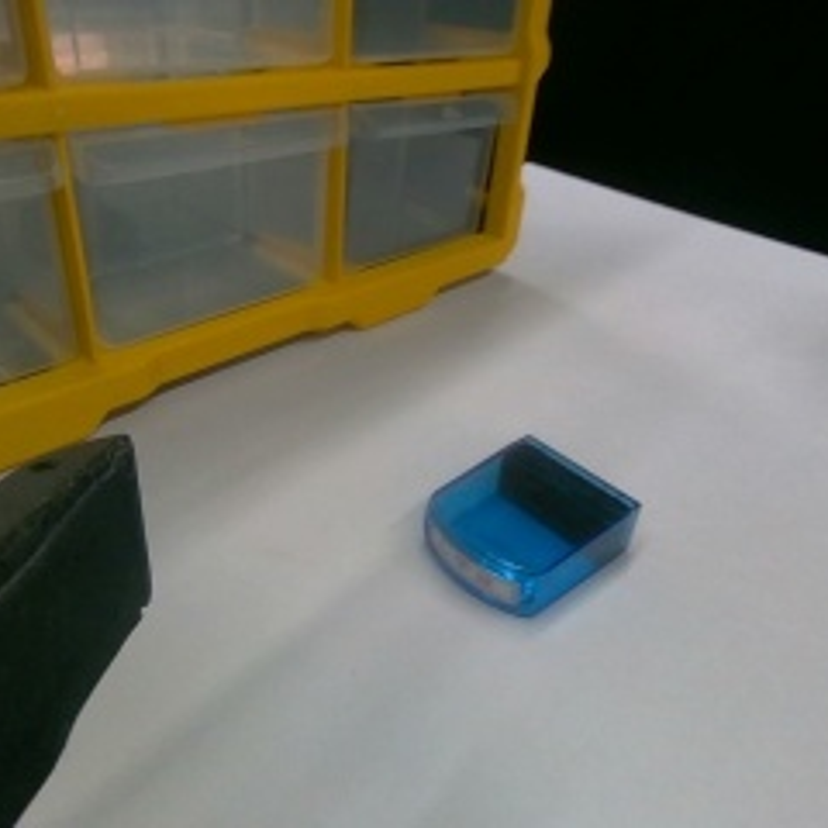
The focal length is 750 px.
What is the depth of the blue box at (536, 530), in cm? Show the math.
Physical size ≈ 5.3 cm
Opposite edges: (484, 459), (575, 584)
Size in the image = √((575 − 484)² + (584 − 459)²) = 155 px
Distance from the camera = focal length × physical size ÷ size in the image = 750 × 5.3 ÷ 155 = 25.6 cm
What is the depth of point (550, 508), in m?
0.26
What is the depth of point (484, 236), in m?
0.43
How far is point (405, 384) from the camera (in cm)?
33.6
